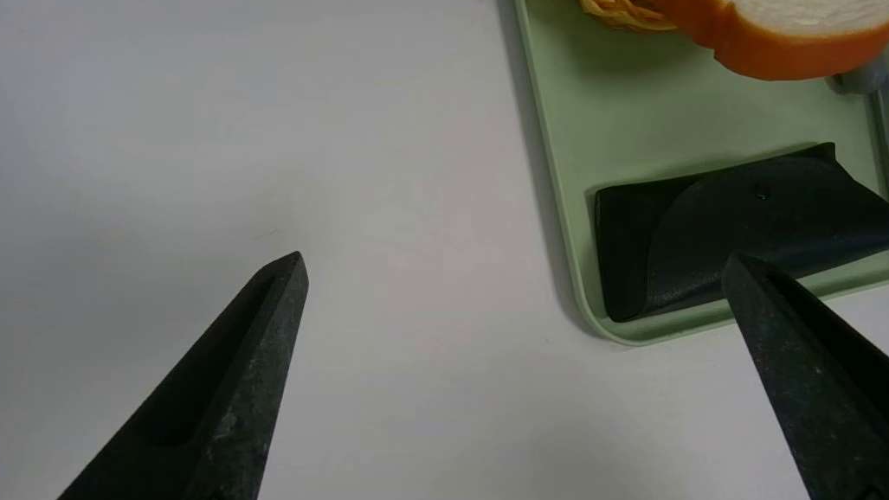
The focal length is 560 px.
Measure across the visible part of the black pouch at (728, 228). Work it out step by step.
True size ≈ 16.2 cm
Endpoints: (597, 259), (877, 194)
Size in pixels = √((877 − 597)² + (259 − 194)²) = 287 px
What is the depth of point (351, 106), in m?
0.284
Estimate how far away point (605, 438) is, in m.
0.305
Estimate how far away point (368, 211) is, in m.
0.283
